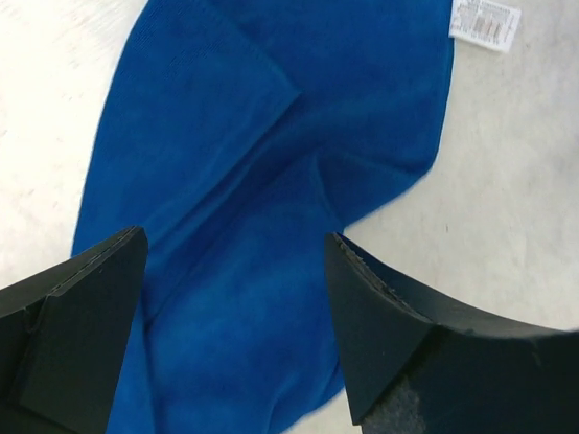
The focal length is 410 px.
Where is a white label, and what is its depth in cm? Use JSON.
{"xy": [485, 19], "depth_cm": 23.3}
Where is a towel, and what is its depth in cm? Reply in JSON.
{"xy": [270, 178], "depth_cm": 24.4}
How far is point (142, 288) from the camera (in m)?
0.25
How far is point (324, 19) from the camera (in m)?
0.23
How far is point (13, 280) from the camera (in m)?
0.27
